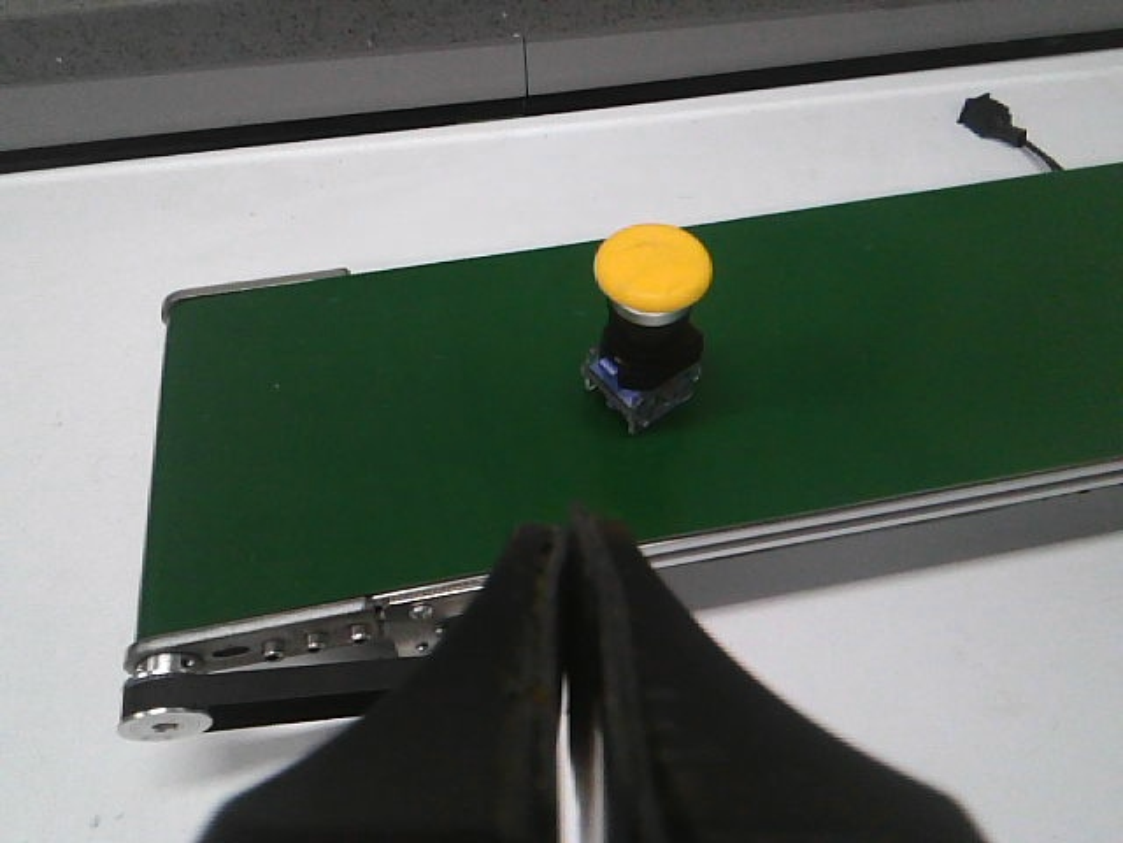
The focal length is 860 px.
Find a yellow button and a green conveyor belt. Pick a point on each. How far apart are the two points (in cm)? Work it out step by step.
Yellow button: at (653, 267), depth ≈ 27.0 cm
Green conveyor belt: at (364, 429), depth ≈ 32.9 cm
Offset across the image ≈ 11.8 cm
Depth offset = 32.9 − 27.0 = 5.9 cm
Straight-line distance = √(offset across the image² + depth offset²) = √(11.8² + 5.9²) = 13.2 cm
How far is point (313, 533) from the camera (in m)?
0.304
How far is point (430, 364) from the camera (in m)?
0.347
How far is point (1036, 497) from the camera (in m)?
0.326
